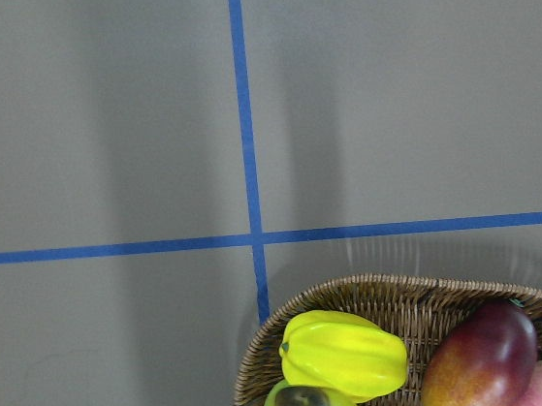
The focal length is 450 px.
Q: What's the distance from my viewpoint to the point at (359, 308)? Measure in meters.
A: 0.378 m
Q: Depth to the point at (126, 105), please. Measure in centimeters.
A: 37.5 cm
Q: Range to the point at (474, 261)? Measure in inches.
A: 14.7 in
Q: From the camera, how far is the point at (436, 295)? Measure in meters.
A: 0.351 m
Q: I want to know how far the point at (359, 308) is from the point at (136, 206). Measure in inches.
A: 8.2 in
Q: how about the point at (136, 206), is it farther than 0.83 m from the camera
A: No
